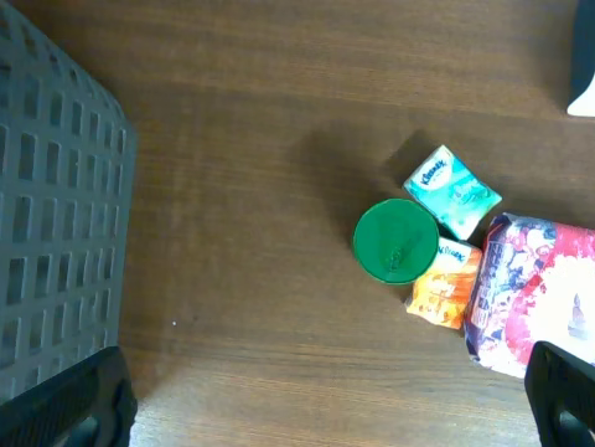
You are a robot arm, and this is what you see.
wrist image vertical delta from the gripper axis to the grey basket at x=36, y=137 (mm; positive means up) = 13
fingertip distance (the green lid) (mm) = 222
the grey basket offset left or right of the jaws (mm; use signs: + is right) = -179
